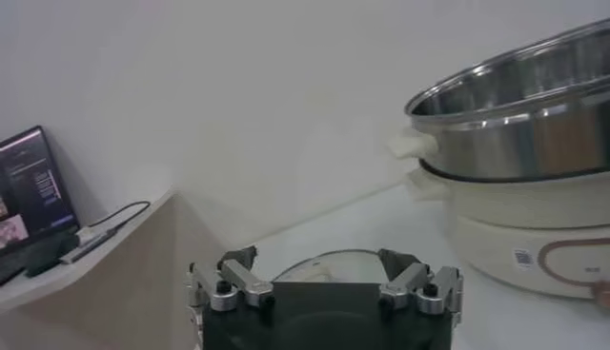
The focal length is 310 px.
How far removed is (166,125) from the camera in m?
0.712

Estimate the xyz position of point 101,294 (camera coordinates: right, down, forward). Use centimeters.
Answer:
(-55.5, 32.0, 84.0)

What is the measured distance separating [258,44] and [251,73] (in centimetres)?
6.2

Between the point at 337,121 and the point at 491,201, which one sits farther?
the point at 337,121

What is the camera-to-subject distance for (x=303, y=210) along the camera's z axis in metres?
0.756

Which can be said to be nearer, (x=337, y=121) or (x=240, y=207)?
(x=337, y=121)

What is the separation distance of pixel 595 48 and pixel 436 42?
0.944 feet

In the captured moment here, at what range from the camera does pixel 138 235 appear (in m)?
0.787

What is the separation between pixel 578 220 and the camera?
0.904 ft

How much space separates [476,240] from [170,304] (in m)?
0.792

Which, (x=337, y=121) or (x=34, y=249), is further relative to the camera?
(x=337, y=121)

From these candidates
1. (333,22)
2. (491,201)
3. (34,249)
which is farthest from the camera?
(333,22)

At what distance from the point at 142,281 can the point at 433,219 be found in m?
0.741

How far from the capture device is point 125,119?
71.2 cm

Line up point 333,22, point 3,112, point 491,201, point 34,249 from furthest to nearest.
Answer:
point 3,112 > point 333,22 > point 34,249 > point 491,201

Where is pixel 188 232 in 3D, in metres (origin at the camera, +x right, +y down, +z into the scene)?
(-0.296, 0.141, 0.783)

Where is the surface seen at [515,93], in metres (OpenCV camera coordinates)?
(0.302, -0.120, 0.450)

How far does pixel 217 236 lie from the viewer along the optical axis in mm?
783

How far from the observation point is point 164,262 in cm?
80.8

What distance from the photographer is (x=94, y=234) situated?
1.801 feet

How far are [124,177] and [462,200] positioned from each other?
731 mm

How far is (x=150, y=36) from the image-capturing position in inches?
26.09

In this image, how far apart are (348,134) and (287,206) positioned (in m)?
0.224
